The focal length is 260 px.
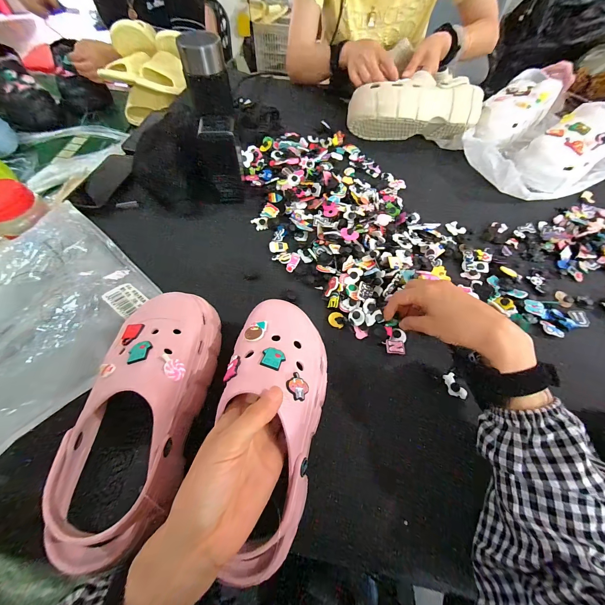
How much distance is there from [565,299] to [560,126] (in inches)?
13.51

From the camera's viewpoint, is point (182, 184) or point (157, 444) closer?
point (157, 444)

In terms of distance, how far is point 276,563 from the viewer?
8.43 inches

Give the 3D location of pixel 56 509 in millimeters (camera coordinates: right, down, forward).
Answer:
(-204, 171, 219)

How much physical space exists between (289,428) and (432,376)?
0.23 metres

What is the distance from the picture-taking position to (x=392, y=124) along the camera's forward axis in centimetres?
53.8

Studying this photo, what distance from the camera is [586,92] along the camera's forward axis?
2.860 feet

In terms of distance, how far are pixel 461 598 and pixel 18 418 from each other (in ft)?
1.63

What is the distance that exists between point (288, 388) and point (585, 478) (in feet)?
0.81

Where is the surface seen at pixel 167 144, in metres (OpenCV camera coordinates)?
(-0.243, -0.286, 0.478)

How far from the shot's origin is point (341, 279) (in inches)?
15.78

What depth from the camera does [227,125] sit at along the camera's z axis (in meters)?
0.43

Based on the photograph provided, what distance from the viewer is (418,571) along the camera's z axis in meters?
0.28

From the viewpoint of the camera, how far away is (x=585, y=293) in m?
0.42

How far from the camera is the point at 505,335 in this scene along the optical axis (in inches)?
10.00

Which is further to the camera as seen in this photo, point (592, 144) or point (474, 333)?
point (592, 144)

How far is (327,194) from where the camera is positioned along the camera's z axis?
504mm

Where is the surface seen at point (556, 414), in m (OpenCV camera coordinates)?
(0.224, 0.099, 0.233)

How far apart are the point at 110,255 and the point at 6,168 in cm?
47.7

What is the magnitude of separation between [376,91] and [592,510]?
0.65 m

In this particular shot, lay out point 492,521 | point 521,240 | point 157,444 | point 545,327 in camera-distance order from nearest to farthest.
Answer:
1. point 157,444
2. point 492,521
3. point 545,327
4. point 521,240

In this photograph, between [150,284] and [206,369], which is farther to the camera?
[150,284]

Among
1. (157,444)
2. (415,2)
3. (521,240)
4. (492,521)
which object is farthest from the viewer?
(415,2)
